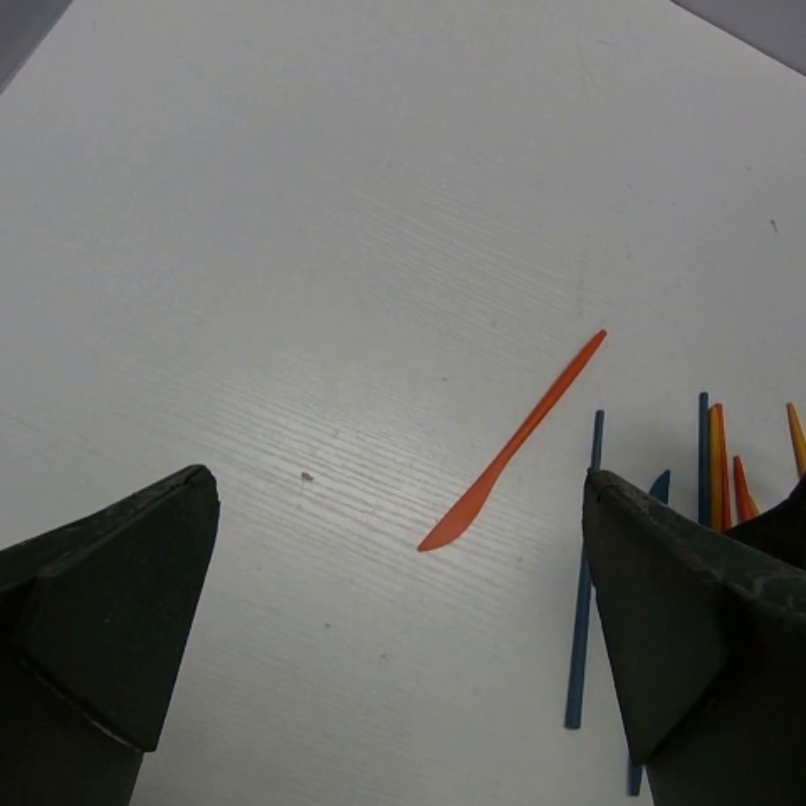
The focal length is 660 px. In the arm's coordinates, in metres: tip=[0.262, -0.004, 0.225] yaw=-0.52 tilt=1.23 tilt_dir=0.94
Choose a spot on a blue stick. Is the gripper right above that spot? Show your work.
Blue stick: at (573, 717)
Spot straight below the gripper: (295, 567)
Error right in the image ≈ 0.155 m
Error up in the image ≈ -0.077 m
Image right, in the arm's axes = (cos(yaw), sin(yaw)) = (cos(-0.52), sin(-0.52)) = (0.868, -0.497)
Image up, in the arm's axes = (-sin(yaw), cos(yaw)) = (0.497, 0.868)
Move = error right * image right + error up * image up = 0.155 * (0.868, -0.497) + (-0.077) * (0.497, 0.868) = (0.096, -0.144) m
New position = tip + move = (0.262, -0.004) + (0.096, -0.144) = (0.358, -0.148) m
Distance to move = sqrt(0.096^2 + (-0.144)^2) = 0.173 m
Lined up (within 0.02 m)? 0.173 >= 0.02, so no
